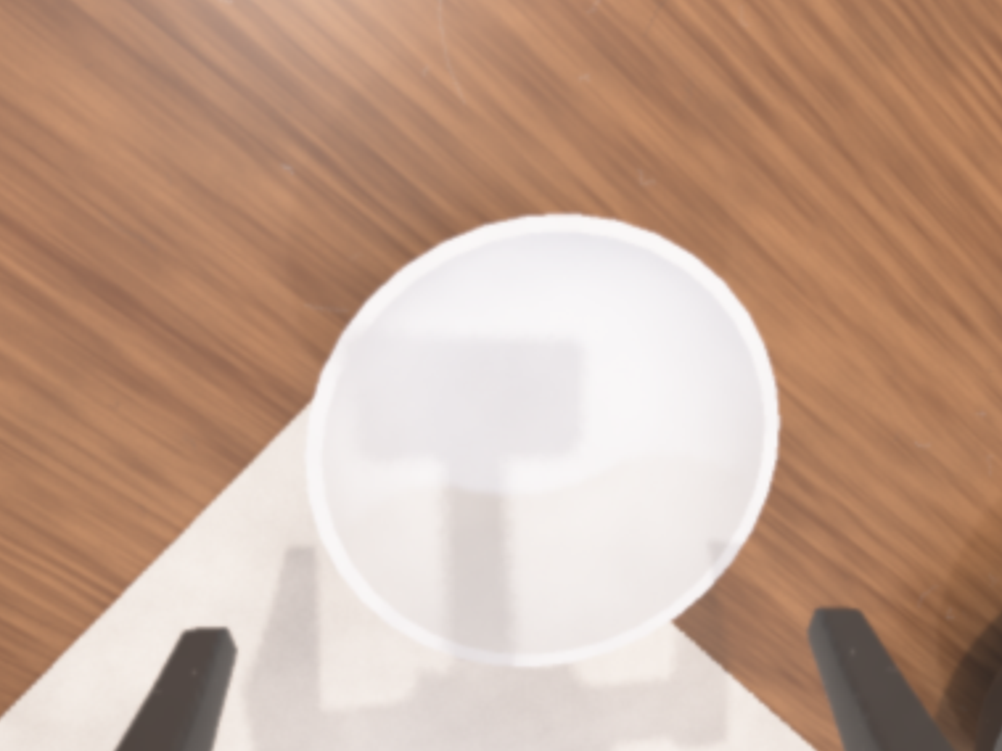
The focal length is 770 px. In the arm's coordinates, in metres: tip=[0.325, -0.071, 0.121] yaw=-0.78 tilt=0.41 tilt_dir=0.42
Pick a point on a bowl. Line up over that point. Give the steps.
Bowl: pixel (543, 440)
Where the gripper would land: (472, 460)
Offset right in the picture ≈ 0.017 m
Offset up in the picture ≈ 0.004 m
Picture right, in the arm's axes = (cos(yaw), sin(yaw)) = (cos(-0.78), sin(-0.78)) = (0.711, -0.703)
Picture up, in the arm's axes = (-sin(yaw), cos(yaw)) = (0.703, 0.711)
Move = offset right × picture right + offset up × picture up = 0.017 × (0.711, -0.703) + 0.004 × (0.703, 0.711) = (0.015, -0.009) m
Goal = tip + move = (0.325, -0.071) + (0.015, -0.009) = (0.340, -0.080) m
Length of the move = √(0.015² + (-0.009)²) = 0.017 m
Lined up before the move (within 0.02 m)? 0.017 < 0.02, so yes
